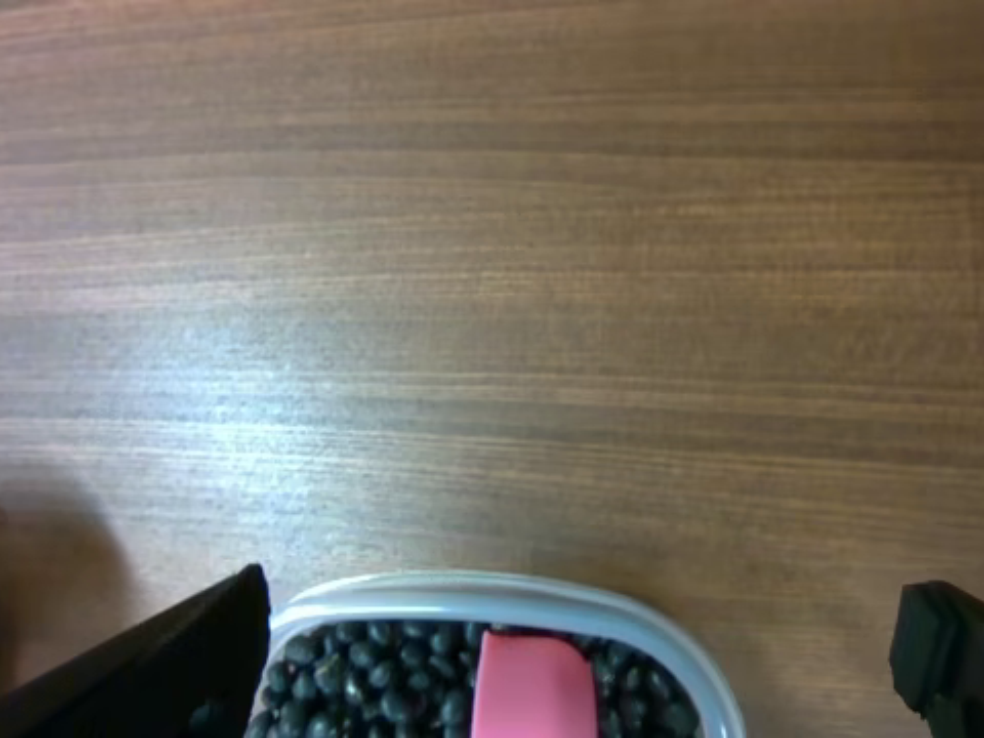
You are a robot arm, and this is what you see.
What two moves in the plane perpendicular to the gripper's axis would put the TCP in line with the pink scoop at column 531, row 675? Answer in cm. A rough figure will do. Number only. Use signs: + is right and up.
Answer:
[-2, -9]
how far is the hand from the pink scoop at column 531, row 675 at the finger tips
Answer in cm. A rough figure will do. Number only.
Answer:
12
